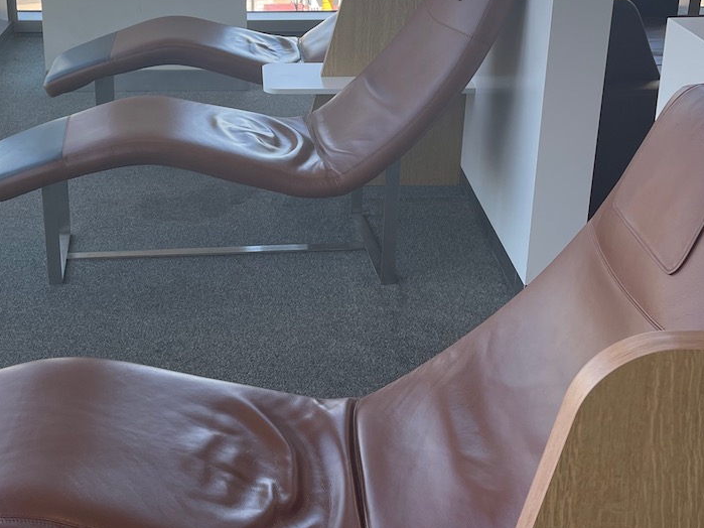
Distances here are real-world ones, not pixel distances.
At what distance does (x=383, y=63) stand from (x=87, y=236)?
3.58 ft

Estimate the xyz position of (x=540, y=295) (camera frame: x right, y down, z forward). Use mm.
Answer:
(302, 50, 1878)

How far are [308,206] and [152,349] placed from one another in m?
1.15

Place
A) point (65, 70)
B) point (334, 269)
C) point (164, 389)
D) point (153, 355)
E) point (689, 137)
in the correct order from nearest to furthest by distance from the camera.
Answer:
point (689, 137), point (164, 389), point (153, 355), point (334, 269), point (65, 70)

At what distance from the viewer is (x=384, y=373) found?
2.79 m

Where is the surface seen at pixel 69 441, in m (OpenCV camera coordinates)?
(-0.41, 0.26, 1.62)

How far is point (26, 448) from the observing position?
159cm

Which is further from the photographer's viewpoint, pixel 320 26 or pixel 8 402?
pixel 320 26

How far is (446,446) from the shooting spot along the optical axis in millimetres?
1791

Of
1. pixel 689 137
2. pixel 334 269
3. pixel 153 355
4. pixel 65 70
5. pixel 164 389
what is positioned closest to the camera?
pixel 689 137

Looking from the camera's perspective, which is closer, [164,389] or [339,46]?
[164,389]

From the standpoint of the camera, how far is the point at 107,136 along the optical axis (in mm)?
3000

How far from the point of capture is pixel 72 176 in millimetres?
2911

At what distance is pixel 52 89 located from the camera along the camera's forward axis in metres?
4.07

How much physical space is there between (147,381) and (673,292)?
2.80 ft

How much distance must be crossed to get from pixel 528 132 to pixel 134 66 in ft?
5.47

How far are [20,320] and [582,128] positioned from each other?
5.11ft

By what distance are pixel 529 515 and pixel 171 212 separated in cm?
286

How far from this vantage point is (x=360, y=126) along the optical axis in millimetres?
3213

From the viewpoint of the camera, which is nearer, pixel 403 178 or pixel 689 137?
pixel 689 137

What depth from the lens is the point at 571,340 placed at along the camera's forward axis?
1.74 metres

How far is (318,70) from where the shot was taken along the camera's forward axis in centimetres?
375

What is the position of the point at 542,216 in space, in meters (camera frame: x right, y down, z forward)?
(0.49, -0.13, 2.99)
